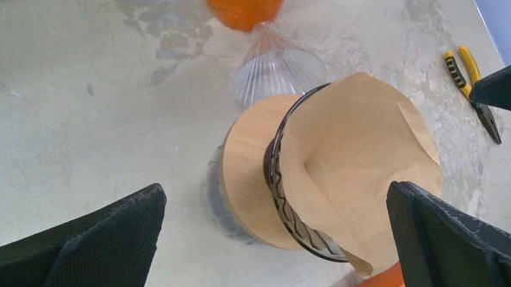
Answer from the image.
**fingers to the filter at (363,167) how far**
I'd put it at 12.2 cm.

